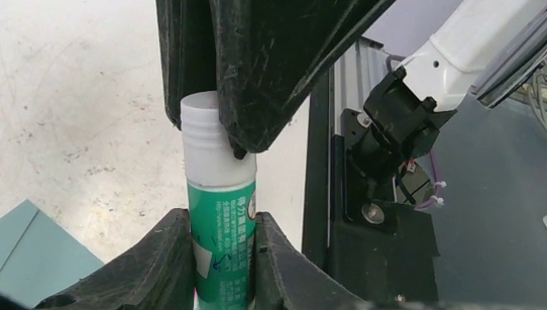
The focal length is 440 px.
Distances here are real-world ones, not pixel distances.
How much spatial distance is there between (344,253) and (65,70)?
40.2cm

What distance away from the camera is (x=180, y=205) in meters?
0.462

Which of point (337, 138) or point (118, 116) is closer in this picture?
point (118, 116)

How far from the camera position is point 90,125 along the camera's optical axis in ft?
1.594

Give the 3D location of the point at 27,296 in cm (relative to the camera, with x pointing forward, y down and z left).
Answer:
(35.0, 12.0, 20.9)

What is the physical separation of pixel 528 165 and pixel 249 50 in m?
0.771

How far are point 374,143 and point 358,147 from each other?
29mm

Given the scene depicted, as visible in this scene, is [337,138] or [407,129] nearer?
[407,129]

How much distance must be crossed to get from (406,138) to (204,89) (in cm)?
41.2

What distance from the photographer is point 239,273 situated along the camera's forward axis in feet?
0.415

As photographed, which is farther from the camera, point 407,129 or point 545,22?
point 545,22

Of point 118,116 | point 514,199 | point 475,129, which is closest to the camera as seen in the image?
point 118,116

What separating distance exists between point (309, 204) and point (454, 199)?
229 mm

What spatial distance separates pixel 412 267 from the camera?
0.517 metres

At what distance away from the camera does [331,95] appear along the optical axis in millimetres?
678

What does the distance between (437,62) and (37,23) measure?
1.618 ft

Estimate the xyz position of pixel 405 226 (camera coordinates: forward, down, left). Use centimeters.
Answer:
(55.4, 9.0, -16.2)

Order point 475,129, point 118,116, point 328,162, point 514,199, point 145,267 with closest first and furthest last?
point 145,267, point 118,116, point 328,162, point 514,199, point 475,129

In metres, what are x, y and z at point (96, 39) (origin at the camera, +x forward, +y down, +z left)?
(0.576, -0.155, 0.239)

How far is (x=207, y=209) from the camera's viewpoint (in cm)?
11.7

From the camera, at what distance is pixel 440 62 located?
452 millimetres

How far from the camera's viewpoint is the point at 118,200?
0.440 meters

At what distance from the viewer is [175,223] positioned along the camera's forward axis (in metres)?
0.124
